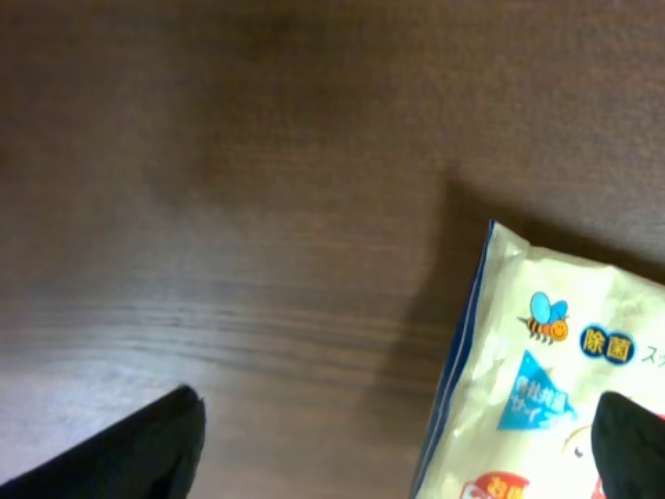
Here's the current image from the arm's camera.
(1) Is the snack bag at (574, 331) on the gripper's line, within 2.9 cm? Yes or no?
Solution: No.
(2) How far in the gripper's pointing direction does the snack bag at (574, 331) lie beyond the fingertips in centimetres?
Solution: 6.6
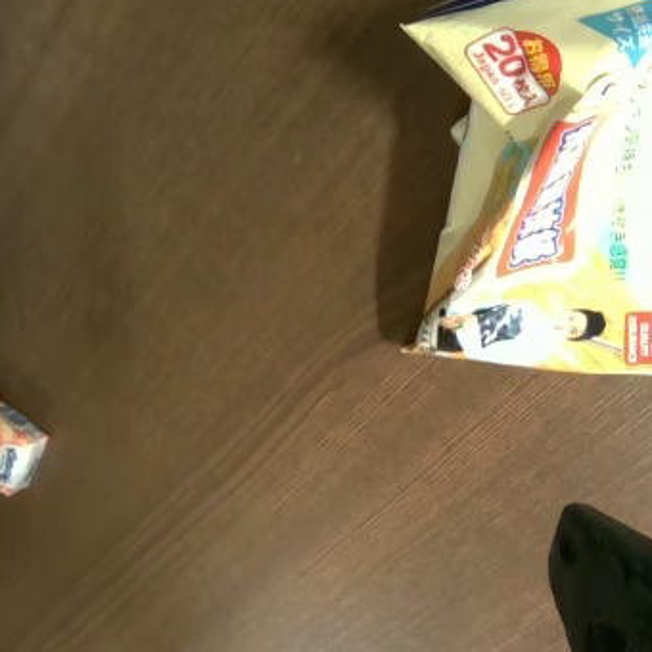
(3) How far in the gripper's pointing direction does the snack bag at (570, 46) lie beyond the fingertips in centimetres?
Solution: 19.0
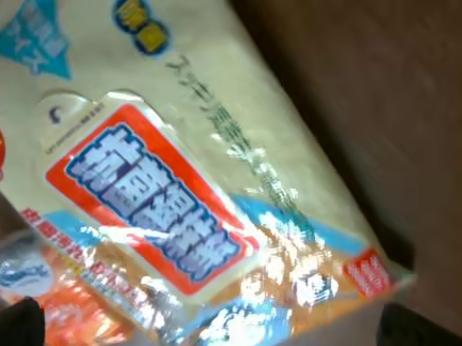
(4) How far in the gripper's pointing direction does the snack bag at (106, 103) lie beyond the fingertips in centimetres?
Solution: 4.6
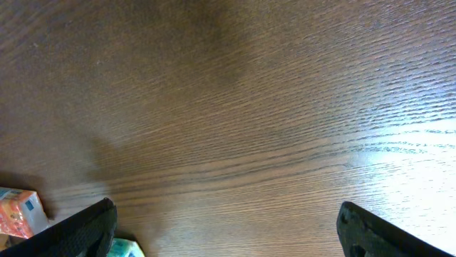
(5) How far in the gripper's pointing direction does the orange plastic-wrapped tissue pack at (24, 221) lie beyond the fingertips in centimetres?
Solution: 11.8
